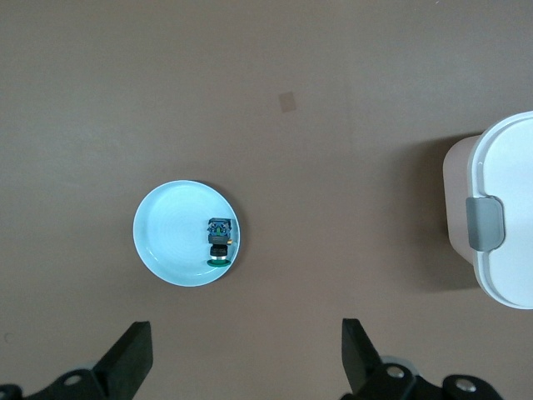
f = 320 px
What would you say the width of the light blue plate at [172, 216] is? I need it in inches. 7.2 in.
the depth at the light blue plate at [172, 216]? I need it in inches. 21.9 in.
